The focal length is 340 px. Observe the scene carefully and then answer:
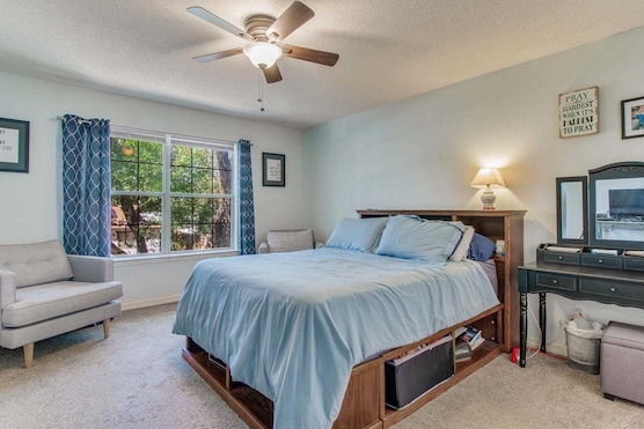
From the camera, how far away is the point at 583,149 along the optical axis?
8.95ft

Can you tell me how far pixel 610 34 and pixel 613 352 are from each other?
2.22m

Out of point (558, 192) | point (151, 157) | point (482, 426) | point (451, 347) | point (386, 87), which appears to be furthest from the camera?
point (151, 157)

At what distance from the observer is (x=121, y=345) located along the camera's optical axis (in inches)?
116

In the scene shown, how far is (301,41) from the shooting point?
2568 mm

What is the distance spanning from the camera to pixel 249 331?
1.87 m

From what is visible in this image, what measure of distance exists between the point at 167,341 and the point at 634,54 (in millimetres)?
4299

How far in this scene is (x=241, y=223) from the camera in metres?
4.77

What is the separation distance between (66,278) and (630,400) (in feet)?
14.8

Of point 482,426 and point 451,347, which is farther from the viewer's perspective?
point 451,347

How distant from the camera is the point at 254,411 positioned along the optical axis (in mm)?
1939

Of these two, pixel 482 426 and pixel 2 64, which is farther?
pixel 2 64

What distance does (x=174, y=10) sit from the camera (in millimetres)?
2162

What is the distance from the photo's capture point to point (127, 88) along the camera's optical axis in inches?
142

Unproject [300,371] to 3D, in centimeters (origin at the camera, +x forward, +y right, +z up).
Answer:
(154, -10, -70)

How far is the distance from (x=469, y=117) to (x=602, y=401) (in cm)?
247

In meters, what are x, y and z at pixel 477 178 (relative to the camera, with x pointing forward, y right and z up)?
(3.11, 1.40, 0.32)

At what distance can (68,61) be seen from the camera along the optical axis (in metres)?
2.93

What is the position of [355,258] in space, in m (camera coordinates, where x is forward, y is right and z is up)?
(2.94, 0.28, -0.37)

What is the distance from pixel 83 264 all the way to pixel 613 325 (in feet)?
14.4

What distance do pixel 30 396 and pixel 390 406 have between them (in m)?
2.23

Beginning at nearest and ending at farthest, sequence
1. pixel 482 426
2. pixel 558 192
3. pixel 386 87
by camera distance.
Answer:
1. pixel 482 426
2. pixel 558 192
3. pixel 386 87
